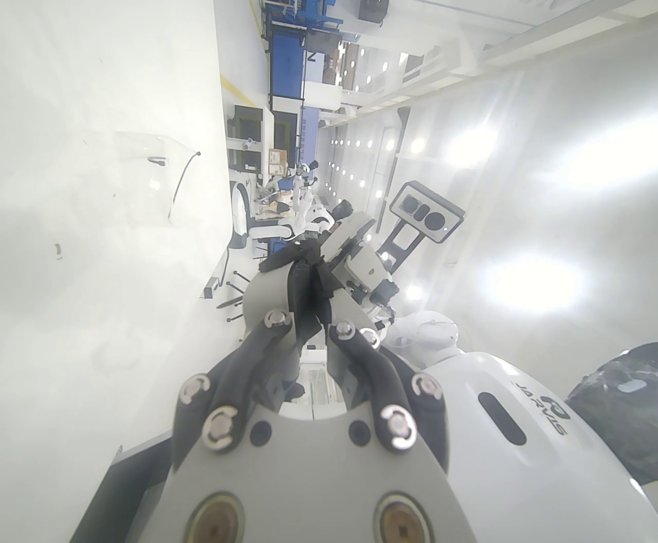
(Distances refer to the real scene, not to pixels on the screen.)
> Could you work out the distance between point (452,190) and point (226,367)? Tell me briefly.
5.23 m
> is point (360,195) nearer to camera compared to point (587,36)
No.
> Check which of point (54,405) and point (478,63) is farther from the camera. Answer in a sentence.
I think point (478,63).
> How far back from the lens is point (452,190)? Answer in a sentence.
The camera is 4.35 m from point (452,190).
